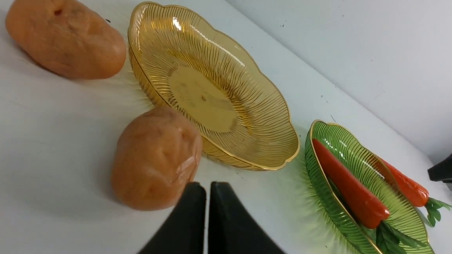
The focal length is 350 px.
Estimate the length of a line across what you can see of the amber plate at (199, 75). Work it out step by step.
Real size ≈ 23.7 cm
Edge pixels: (133, 12), (287, 161)
Apparent size = √((287 − 133)² + (161 − 12)²) = 214 px
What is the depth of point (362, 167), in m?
0.600
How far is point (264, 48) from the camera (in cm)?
73.5
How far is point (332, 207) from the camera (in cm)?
42.8
